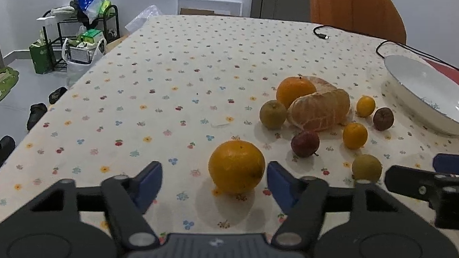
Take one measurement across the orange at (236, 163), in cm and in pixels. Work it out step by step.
Real size ≈ 3.7 cm
Opposite edges: (236, 140), (236, 193)
Size in pixels = 193 − 140 = 53 px
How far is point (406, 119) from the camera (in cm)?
25.9
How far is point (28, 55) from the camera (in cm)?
198.0
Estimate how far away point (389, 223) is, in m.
0.056
